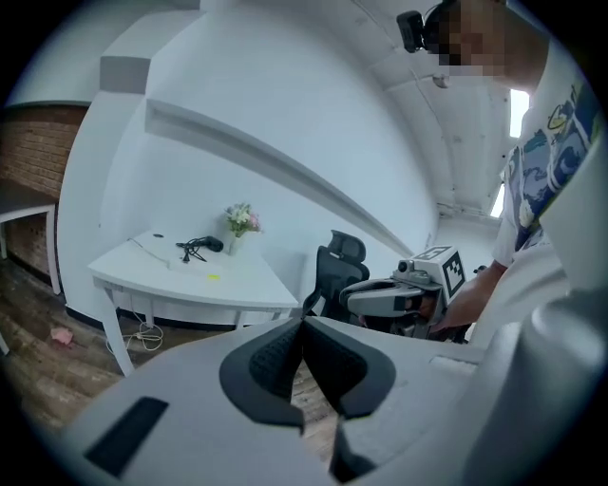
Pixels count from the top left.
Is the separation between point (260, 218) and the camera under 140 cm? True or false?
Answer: True
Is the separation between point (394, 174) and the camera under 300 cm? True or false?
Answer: True
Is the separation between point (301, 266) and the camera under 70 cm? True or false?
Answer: False
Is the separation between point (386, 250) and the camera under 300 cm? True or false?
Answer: True
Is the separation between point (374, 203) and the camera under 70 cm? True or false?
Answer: False
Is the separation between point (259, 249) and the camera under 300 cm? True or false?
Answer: True
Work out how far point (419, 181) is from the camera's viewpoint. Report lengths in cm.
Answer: Roughly 200 cm
